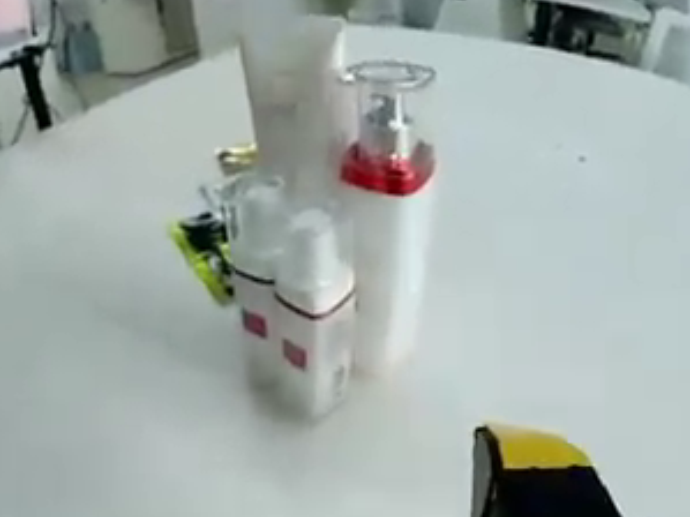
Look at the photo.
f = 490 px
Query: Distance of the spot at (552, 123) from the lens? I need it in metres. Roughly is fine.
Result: 0.60 m
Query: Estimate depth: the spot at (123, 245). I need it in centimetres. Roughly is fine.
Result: 38 cm
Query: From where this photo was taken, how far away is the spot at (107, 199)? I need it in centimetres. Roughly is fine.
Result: 45 cm
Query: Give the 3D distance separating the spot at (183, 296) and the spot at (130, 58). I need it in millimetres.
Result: 3758 mm
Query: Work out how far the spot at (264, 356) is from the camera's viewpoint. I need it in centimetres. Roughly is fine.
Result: 25 cm
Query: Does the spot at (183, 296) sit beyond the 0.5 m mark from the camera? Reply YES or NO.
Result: NO
